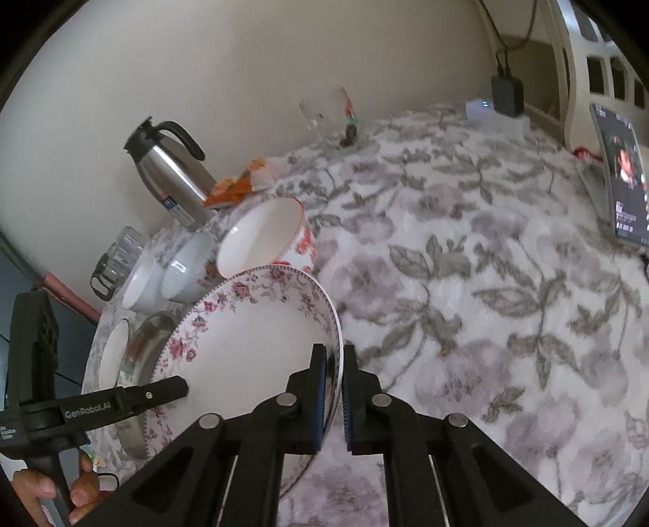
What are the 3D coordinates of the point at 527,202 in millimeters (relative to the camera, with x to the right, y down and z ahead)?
(218, -91, 198)

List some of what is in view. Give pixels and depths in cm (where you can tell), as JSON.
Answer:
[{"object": "lit screen", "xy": [621, 178]}, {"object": "steel flask", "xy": [170, 174], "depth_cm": 39.4}]

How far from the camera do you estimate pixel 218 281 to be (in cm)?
31.9

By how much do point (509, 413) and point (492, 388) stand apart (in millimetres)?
26

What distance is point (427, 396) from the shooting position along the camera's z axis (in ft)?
0.530

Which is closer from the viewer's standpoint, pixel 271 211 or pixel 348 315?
pixel 348 315

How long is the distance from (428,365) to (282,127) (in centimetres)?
55.8

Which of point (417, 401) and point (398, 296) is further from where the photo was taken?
point (398, 296)

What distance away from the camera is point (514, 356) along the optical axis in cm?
14.5

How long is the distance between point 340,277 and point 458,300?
119mm

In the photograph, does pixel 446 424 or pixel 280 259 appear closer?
pixel 446 424

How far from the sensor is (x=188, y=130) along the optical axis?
17.92 inches

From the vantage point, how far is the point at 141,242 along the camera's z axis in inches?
24.42

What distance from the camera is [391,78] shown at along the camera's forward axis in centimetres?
38.3

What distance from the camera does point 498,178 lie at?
0.232 meters

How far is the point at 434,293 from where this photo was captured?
0.660 feet

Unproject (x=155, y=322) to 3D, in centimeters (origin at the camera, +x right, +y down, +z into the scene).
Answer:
(-27.8, 6.0, 32.5)

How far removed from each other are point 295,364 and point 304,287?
5.0cm
